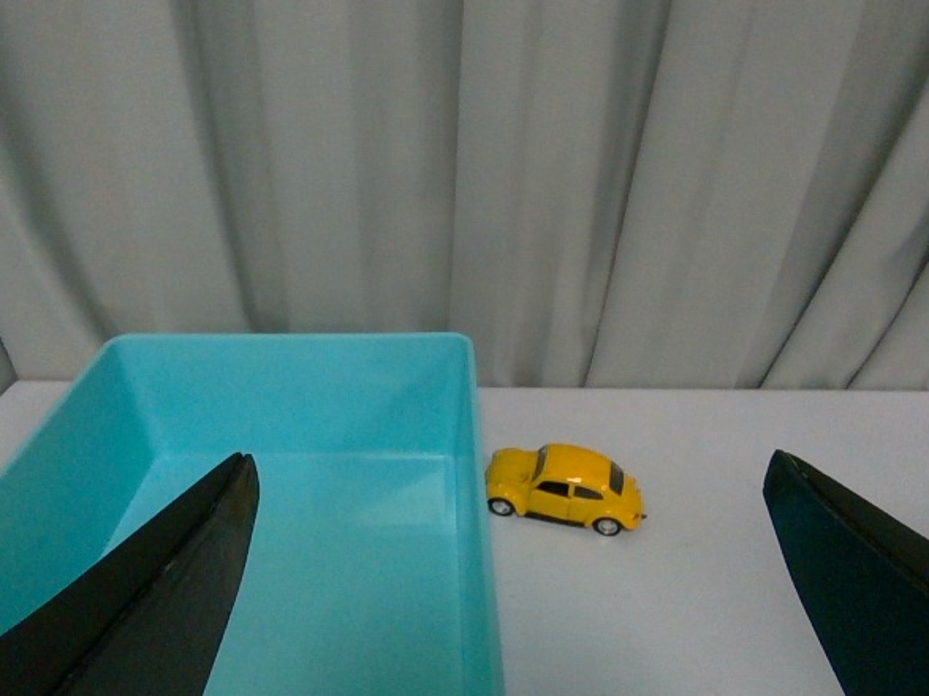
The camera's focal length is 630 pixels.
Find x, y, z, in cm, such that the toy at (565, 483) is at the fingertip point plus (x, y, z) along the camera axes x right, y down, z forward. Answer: (6.8, 7.9, 29.9)
